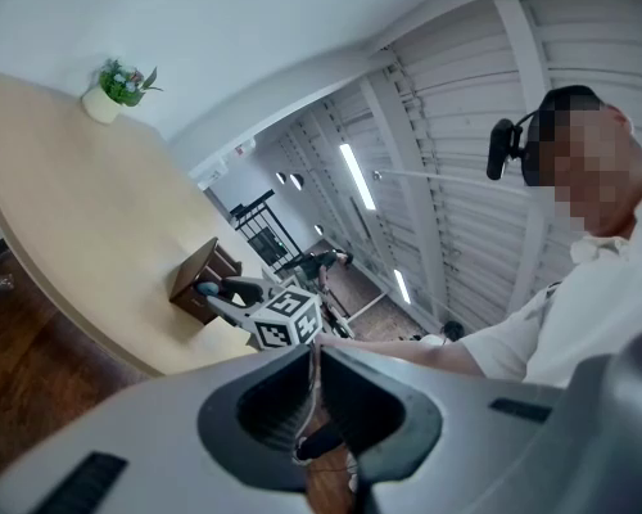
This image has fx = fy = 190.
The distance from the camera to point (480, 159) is 1.46 m.
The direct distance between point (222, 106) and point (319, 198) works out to 3.76 m.
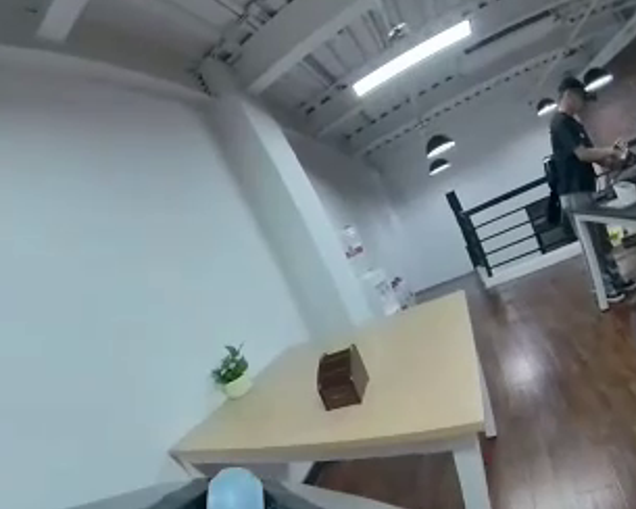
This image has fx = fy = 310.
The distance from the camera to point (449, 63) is 4.01 m.
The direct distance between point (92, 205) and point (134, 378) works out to 0.72 m.
